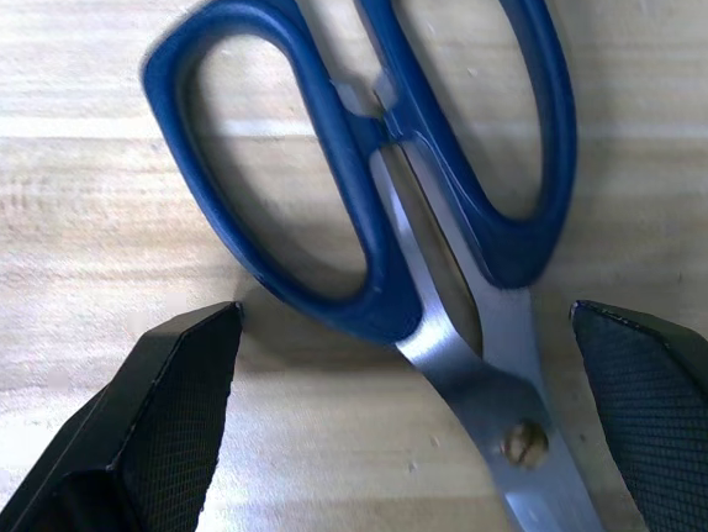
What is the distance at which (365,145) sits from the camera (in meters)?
0.103

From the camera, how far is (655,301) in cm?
10.9

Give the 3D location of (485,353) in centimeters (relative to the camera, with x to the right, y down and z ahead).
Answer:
(2.7, 1.8, 9.9)

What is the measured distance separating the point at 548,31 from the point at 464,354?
0.072 m

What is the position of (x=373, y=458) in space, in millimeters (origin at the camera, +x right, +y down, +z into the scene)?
(4, 42, 104)

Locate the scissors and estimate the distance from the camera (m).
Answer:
(438,224), 0.102 m

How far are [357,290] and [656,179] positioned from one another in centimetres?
7.5

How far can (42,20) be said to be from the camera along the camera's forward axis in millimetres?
108

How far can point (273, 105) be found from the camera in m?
0.108

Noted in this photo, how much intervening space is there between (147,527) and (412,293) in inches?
2.36

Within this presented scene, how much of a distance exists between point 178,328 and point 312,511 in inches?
2.14

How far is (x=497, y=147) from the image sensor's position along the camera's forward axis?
0.359 feet

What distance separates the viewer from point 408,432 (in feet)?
0.343

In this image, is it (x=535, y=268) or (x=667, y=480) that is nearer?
(x=667, y=480)

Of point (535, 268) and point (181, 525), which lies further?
point (535, 268)

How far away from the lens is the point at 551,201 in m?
0.104

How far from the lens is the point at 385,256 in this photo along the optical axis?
99 millimetres
